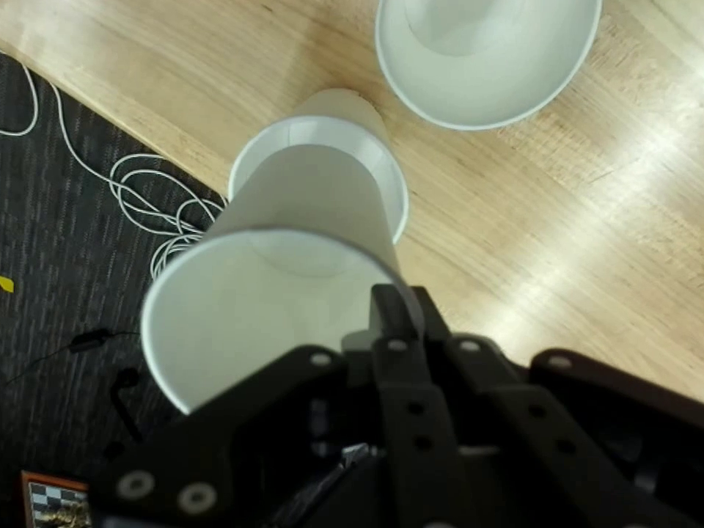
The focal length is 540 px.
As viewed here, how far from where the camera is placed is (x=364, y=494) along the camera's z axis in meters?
0.085

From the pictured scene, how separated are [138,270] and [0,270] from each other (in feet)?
1.563

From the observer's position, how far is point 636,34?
0.272 meters

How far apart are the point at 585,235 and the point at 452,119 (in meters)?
0.154

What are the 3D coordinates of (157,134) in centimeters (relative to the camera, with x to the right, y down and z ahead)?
(-11.9, -7.9, 32.0)

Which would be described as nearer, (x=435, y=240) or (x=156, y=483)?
(x=156, y=483)

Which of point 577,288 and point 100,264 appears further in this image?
point 100,264

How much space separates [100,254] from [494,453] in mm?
1633

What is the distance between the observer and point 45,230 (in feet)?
4.963

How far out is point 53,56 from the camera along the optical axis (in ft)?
0.987

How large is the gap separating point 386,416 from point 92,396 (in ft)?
6.728

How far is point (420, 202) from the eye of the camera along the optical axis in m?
0.326

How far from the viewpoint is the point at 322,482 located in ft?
0.388

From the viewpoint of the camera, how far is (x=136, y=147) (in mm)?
1346

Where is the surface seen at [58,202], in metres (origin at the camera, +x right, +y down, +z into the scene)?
(-0.831, -0.174, 1.459)

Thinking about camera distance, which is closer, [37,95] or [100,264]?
[37,95]

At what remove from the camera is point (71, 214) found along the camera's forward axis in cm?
147.5

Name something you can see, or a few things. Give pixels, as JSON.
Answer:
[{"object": "white paper cup", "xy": [247, 315]}]
